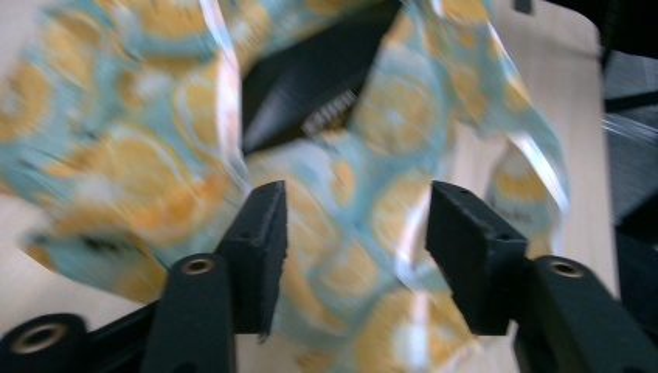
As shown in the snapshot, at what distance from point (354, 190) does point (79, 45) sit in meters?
0.181

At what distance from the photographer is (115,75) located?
197mm

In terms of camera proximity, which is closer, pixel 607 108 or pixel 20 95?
pixel 20 95

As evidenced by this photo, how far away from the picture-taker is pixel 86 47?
0.645ft

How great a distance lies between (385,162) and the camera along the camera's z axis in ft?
0.669

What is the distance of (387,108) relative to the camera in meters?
0.211

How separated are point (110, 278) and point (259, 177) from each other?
0.081 meters

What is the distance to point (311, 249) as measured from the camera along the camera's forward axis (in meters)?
0.167

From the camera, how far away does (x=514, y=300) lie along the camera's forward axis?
7.3 centimetres

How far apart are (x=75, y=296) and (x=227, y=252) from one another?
153 millimetres

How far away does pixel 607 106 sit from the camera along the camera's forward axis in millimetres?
1084

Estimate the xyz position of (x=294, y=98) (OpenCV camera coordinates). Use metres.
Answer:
(-0.020, -0.049, 0.188)

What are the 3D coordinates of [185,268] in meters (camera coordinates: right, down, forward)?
(-0.028, 0.016, 0.066)

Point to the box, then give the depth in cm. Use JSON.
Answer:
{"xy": [311, 94], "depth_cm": 19.1}

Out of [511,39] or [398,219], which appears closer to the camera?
[398,219]

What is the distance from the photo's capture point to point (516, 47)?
324 millimetres

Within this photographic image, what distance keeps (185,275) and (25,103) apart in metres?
0.188

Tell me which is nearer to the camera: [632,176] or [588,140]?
[588,140]
